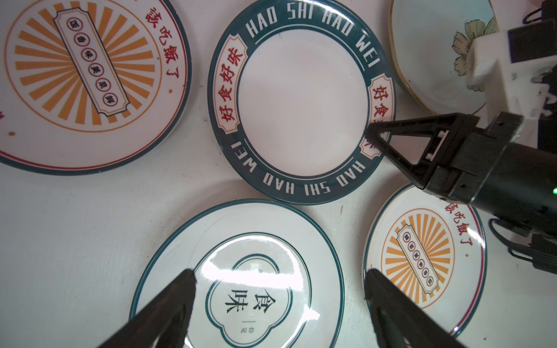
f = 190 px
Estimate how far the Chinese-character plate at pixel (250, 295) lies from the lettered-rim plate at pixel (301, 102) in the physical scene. Approx. 20.1 centimeters.
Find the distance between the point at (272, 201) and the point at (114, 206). Approx. 14.2 centimeters.
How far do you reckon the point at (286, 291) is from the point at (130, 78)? Approx. 24.6 centimeters.
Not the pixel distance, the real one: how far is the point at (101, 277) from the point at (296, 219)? Approx. 18.0 centimeters.
